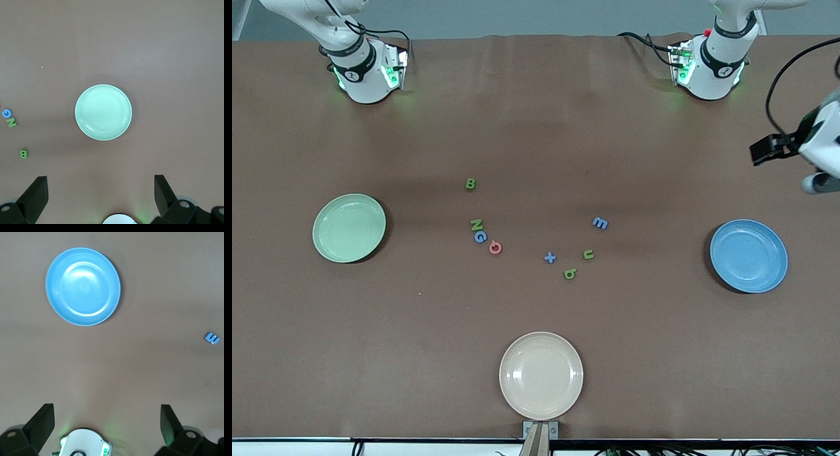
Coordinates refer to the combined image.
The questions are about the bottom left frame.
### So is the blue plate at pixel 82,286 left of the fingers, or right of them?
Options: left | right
left

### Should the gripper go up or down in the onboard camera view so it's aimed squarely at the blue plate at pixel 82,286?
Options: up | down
up

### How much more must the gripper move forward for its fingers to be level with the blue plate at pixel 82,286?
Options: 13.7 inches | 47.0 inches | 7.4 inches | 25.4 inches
13.7 inches

